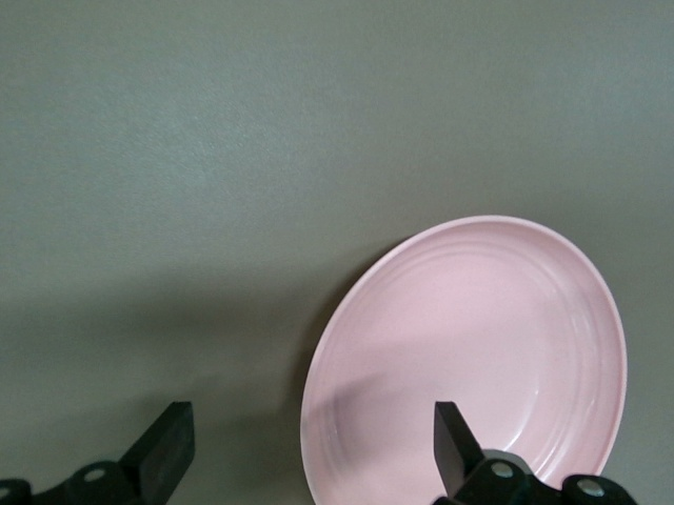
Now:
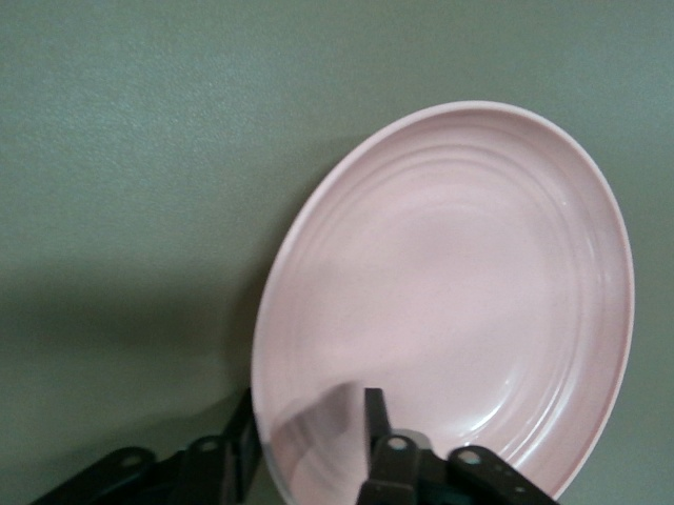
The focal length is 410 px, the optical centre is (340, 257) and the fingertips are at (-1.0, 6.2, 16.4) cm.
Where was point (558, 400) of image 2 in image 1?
[569, 428]
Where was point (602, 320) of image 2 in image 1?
[599, 372]
